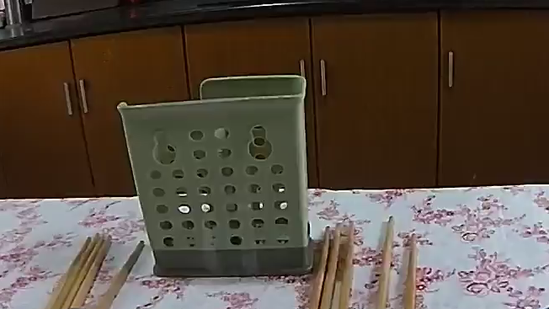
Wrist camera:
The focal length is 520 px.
Work out how far the pale green perforated utensil holder is from the camera's viewpoint. Tell me briefly. -> Close to 364 millimeters.
Before I do anything, I need to know how wide the pale green perforated utensil holder is. Tell me briefly. -> Best guess: 128 millimeters.
At what distance from the camera does the wooden chopstick at 413,273 appear? Tell me briefly. -> About 387 millimeters.
How far from the pale green perforated utensil holder at 221,162 is the wooden chopstick at 413,273? Tell me briefly. -> Around 166 millimeters.
